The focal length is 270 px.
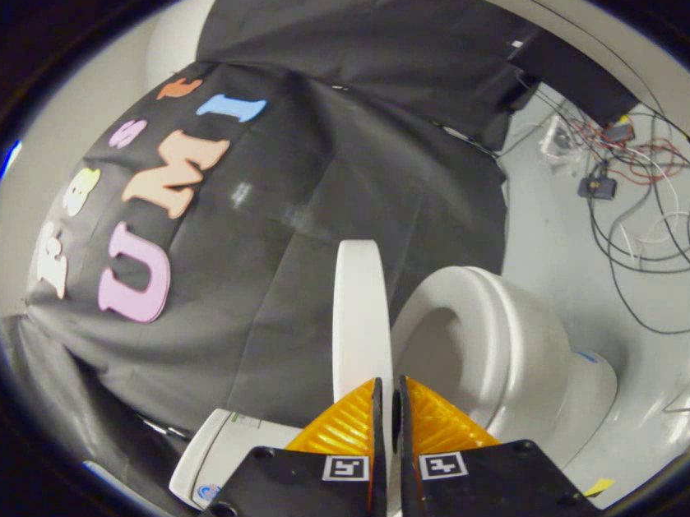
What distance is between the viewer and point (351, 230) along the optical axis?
2.559 feet

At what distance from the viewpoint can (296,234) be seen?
747 mm

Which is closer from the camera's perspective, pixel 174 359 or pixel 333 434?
pixel 333 434

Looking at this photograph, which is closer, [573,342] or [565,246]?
[573,342]

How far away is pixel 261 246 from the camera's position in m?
0.72

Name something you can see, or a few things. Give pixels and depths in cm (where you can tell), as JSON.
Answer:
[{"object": "grey floor", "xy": [565, 250], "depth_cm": 48.7}, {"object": "ring seat", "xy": [491, 332]}, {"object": "cloth wall", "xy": [285, 216], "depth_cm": 75.3}]

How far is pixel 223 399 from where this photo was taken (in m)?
0.59

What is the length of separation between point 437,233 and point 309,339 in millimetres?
537

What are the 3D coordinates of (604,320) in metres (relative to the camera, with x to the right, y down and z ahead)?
(0.471, 0.123, 0.310)

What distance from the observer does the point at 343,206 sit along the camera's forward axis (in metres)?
0.80

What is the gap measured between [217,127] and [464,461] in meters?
1.07

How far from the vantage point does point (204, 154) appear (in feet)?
2.42

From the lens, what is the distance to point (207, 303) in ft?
2.15

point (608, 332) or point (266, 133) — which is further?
point (266, 133)

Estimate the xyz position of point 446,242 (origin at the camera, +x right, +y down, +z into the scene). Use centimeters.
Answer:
(32.5, -6.1, 82.0)

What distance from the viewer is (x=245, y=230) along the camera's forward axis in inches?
28.40

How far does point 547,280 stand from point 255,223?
31.24 inches

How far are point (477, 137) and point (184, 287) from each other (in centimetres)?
122.3
